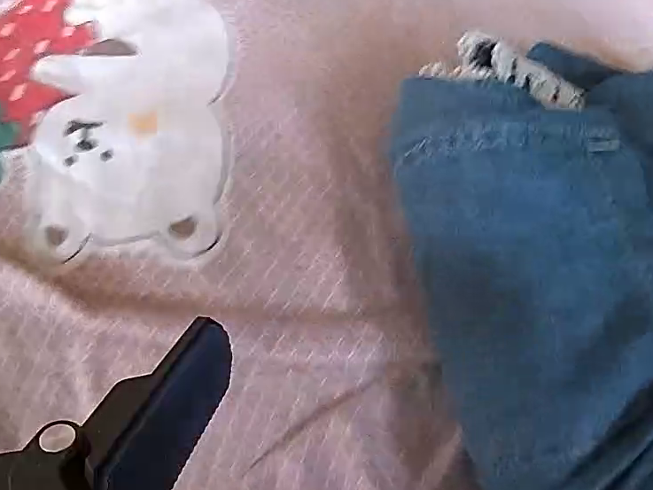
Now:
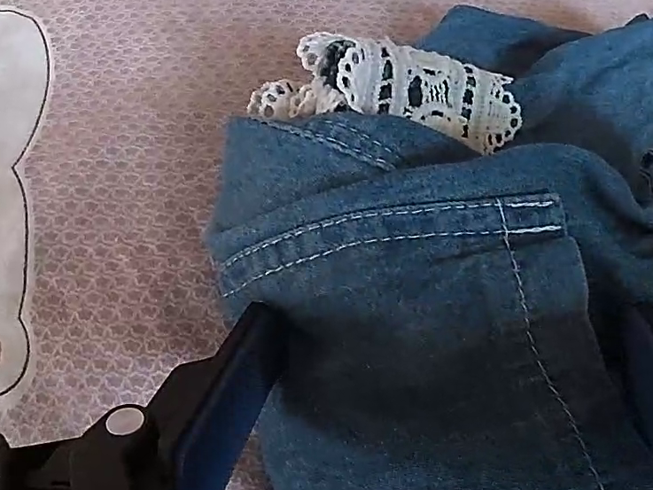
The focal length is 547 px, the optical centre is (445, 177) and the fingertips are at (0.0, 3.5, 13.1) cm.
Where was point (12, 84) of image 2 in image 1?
[205, 47]
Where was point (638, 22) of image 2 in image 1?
out of view
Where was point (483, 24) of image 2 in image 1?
[557, 57]
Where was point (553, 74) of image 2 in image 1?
[607, 96]
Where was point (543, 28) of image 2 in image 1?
[599, 66]
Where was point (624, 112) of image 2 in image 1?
out of view
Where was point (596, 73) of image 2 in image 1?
[638, 98]
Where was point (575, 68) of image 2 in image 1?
[622, 93]
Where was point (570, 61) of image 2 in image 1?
[618, 88]
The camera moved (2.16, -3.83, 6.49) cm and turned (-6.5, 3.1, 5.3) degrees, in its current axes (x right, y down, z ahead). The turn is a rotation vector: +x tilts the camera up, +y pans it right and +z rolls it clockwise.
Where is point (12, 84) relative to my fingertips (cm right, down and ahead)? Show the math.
Match in image 1: (205, 47)
Lens distortion: too large to triangulate
Depth by eye ≈ 13.7 cm
Right of the camera ≈ -14.3 cm
Down from the camera ≈ -3.1 cm
From the fingertips = (right, down, depth) - fingertips = (-14.3, -3.1, 13.7) - (0.0, 3.5, 13.1) = (-14.3, -6.6, 0.6) cm
Between the fingers? no
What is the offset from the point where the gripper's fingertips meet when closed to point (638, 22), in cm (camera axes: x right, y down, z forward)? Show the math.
Match in image 1: out of view, so can't triangulate
Depth by eye ≈ 20.4 cm
Right of the camera ≈ 7.8 cm
Down from the camera ≈ -6.2 cm
From the fingertips = (right, down, depth) - fingertips = (7.8, -6.2, 20.4) - (0.0, 3.5, 13.1) = (7.8, -9.7, 7.3) cm
Between the fingers? no
